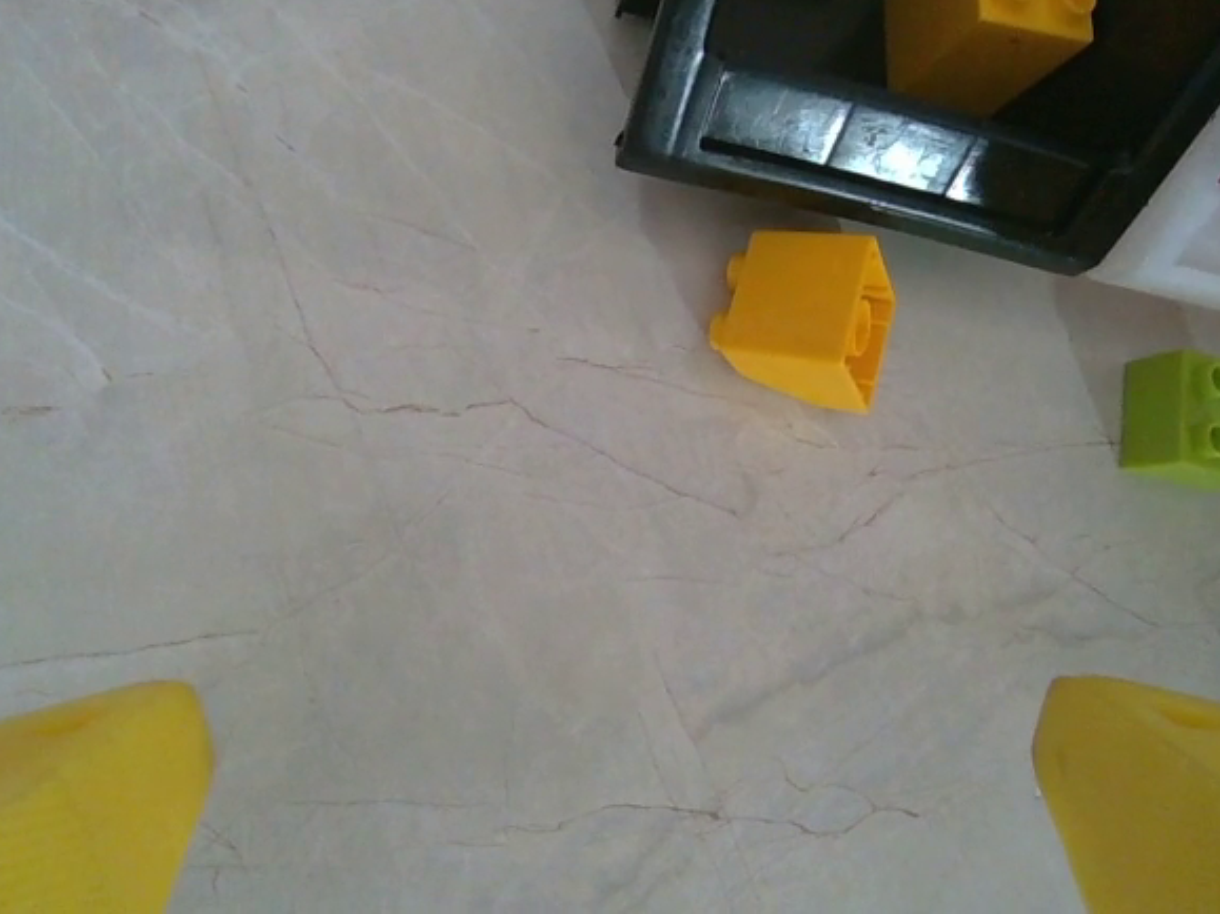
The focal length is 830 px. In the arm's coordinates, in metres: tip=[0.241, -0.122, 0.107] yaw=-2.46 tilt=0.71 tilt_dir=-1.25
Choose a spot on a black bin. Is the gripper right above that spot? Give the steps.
Black bin: at (879, 135)
Spot straight below the gripper: (494, 657)
Offset right in the picture ~ 0.073 m
Offset up in the picture ~ 0.109 m
Picture right, in the arm's axes = (cos(yaw), sin(yaw)) = (cos(-2.46), sin(-2.46)) = (-0.777, -0.630)
Picture up, in the arm's axes = (-sin(yaw), cos(yaw)) = (0.630, -0.777)
Move = offset right * picture right + offset up * picture up = 0.073 * (-0.777, -0.630) + 0.109 * (0.630, -0.777) = (0.012, -0.131) m
Goal = tip + move = (0.241, -0.122) + (0.012, -0.131) = (0.253, -0.253) m
Length of the move = sqrt(0.012**2 + (-0.131)**2) = 0.132 m
Lined up (within 0.02 m)? 0.132 >= 0.02, so no
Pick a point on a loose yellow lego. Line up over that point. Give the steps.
Loose yellow lego: at (805, 316)
Spot straight below the gripper: (494, 657)
Offset right in the picture ~ 0.062 m
Offset up in the picture ~ 0.072 m
Picture right, in the arm's axes = (cos(yaw), sin(yaw)) = (cos(-2.46), sin(-2.46)) = (-0.777, -0.630)
Picture up, in the arm's axes = (-sin(yaw), cos(yaw)) = (0.630, -0.777)
Move = offset right * picture right + offset up * picture up = 0.062 * (-0.777, -0.630) + 0.072 * (0.630, -0.777) = (-0.003, -0.095) m
Goal = tip + move = (0.241, -0.122) + (-0.003, -0.095) = (0.238, -0.217) m
Length of the move = sqrt((-0.003)**2 + (-0.095)**2) = 0.095 m
Lined up before moving (within 0.02 m)? 0.095 >= 0.02, so no
